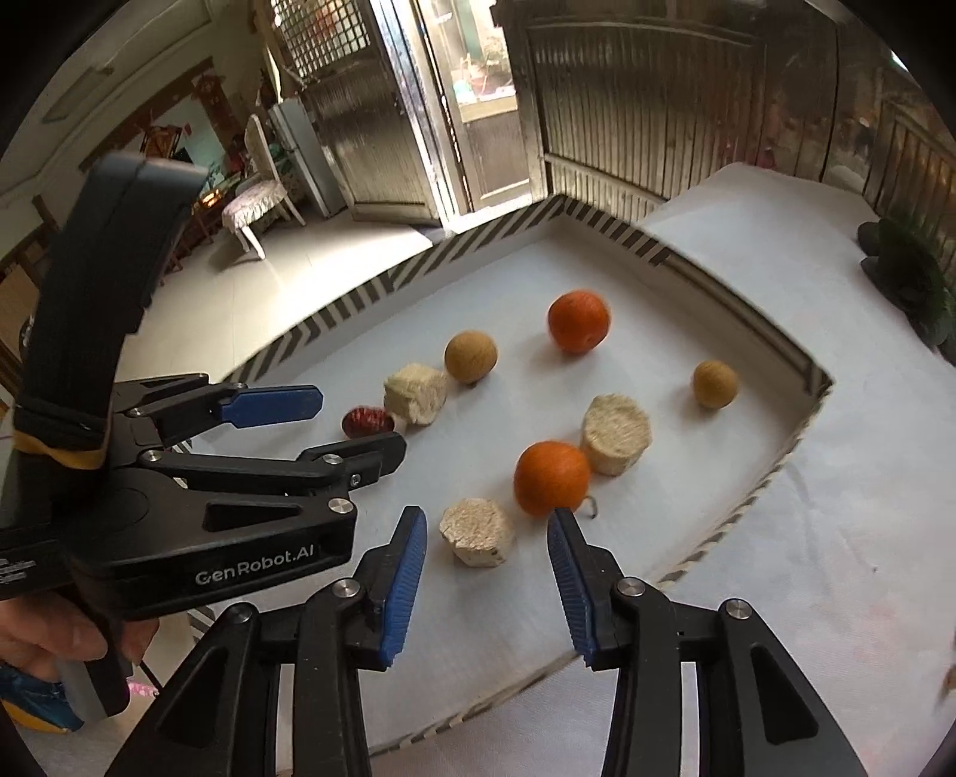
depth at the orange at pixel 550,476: 5 in
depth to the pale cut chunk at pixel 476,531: 5 in
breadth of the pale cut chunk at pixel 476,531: 1 in
